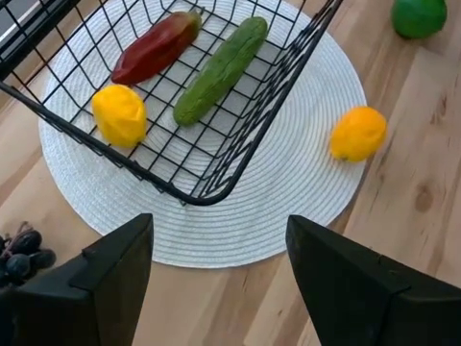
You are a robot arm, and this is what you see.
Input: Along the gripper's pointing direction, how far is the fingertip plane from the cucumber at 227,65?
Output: I'd say 10.0 inches.
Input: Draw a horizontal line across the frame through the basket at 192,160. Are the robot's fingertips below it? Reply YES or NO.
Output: YES.
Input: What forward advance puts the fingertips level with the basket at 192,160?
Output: The basket at 192,160: 8.6 inches.
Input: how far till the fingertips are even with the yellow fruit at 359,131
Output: Approximately 8.2 inches.
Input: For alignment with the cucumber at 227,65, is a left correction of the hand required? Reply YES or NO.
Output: NO.
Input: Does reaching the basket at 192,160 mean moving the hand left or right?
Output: left
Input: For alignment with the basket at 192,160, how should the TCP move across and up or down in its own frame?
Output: It's 0.7 inches left and 1.6 inches down.
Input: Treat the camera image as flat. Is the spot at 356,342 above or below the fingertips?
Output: In the camera image, the spot at 356,342 is below the fingertips.
